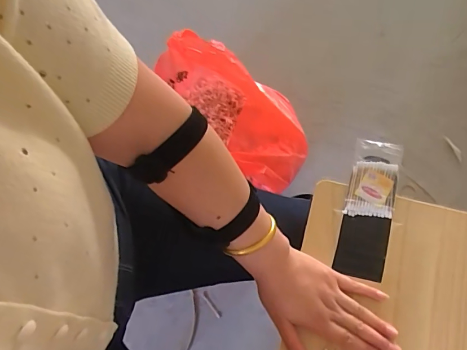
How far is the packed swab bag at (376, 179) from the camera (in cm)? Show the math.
Opposite edges: (380, 142), (367, 216)
Real size ≈ 10.2 cm
Size in pixels = sqrt((380 - 367)^2 + (216 - 142)^2) = 75 px
Focal length ≈ 380 px
Depth = focal length * real size / size in pixels = 380 * 10.2 / 75 = 51.7 cm
